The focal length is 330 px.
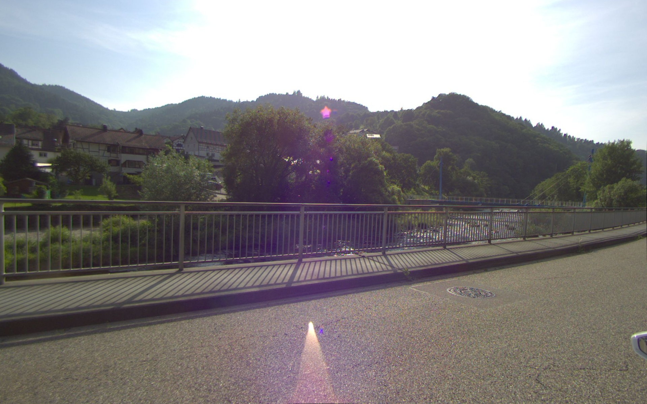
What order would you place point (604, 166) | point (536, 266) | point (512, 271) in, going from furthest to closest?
point (604, 166) → point (536, 266) → point (512, 271)

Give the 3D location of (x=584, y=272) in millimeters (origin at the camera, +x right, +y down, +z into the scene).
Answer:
(5810, 1480, 7456)

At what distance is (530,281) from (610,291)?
1.23 m

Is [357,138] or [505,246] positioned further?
[357,138]

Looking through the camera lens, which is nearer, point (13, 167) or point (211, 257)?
point (211, 257)

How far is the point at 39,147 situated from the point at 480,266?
335ft

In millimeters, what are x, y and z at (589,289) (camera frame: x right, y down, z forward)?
(4809, 1493, 6064)

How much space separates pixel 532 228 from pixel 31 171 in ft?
196

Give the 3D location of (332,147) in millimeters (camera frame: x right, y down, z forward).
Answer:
(933, -8347, 51014)

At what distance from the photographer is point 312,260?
23.6 ft

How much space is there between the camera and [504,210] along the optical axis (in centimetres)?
1159

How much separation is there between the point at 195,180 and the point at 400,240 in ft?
93.6

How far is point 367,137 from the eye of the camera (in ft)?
192

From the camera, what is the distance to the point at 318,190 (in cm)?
4992

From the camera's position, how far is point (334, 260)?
7.19m

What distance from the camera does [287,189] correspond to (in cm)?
4823

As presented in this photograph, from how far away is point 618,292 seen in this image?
588 cm

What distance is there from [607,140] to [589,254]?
86.1 metres

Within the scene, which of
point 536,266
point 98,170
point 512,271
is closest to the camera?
point 512,271

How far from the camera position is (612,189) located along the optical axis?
186ft

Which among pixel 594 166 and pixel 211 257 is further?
pixel 594 166

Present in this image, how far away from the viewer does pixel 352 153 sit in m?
59.0

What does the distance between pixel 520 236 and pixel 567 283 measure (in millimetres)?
6608
